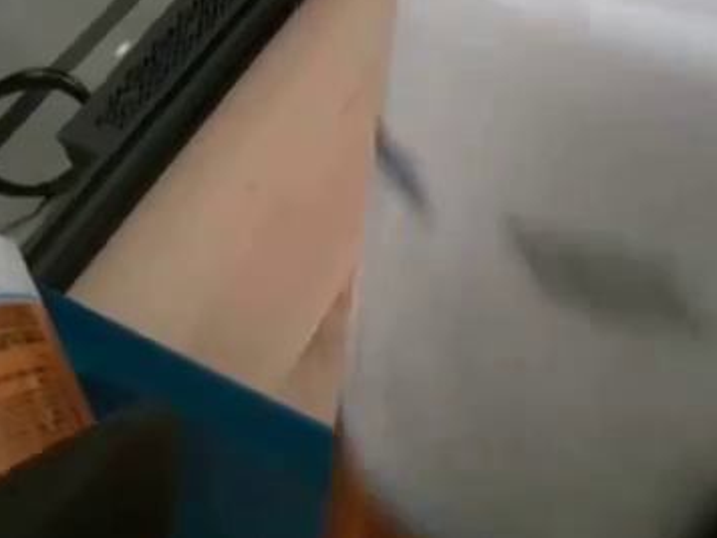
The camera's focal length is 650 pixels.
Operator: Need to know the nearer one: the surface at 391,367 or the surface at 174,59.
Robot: surface at 391,367
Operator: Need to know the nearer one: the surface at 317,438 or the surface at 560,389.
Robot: surface at 560,389
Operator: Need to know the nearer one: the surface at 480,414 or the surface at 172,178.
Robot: surface at 480,414
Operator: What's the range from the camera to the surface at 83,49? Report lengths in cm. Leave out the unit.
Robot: 168.2
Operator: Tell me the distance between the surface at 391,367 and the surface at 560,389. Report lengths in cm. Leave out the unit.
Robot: 1.8
